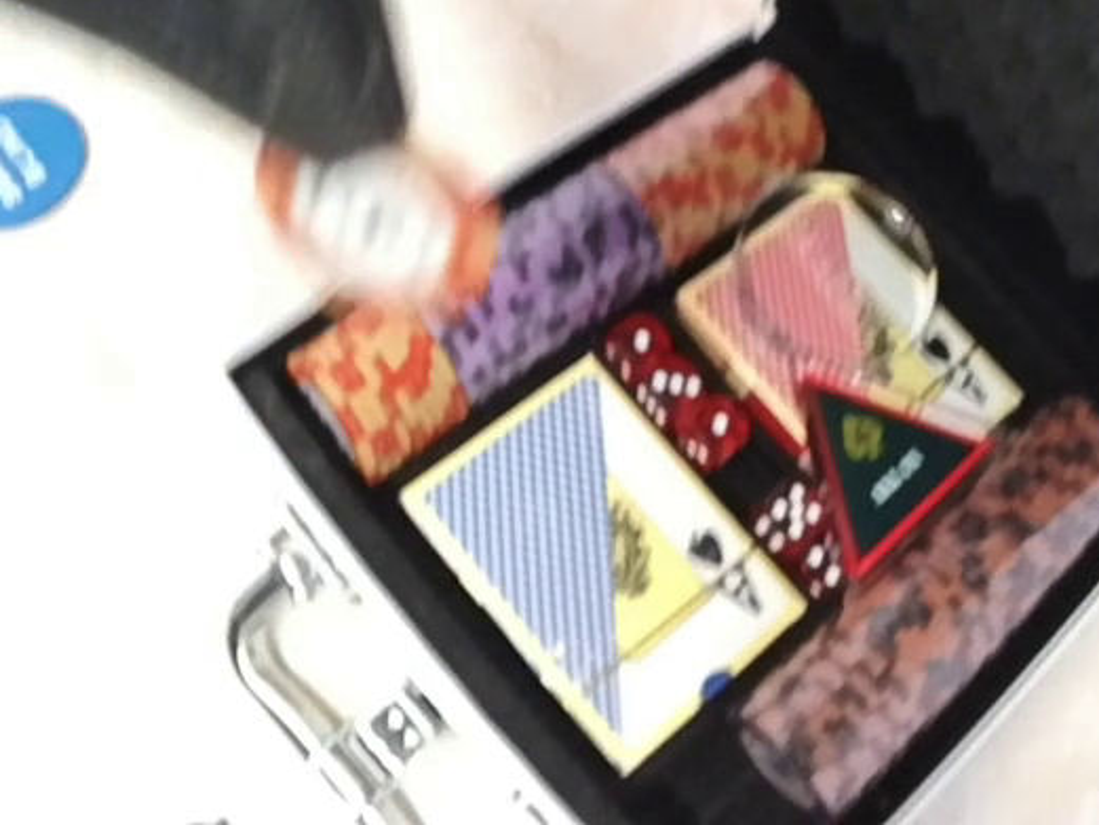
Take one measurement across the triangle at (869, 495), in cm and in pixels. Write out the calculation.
Actual size ≈ 4.8 cm
Opposite edges: (844, 566), (900, 410)
Size in the image = √((900 - 844)² + (566 - 410)²) = 166 px
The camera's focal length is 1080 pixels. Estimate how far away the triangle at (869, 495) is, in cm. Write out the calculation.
Depth = focal length × actual size / size in the image = 1080 × 4.8 / 166 = 31.2 cm
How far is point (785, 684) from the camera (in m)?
0.260
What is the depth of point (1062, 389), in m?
0.311
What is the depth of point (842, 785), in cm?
24.5
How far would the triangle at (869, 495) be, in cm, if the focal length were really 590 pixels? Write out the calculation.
Depth = focal length × actual size / size in the image = 590 × 4.8 / 166 = 17.1 cm
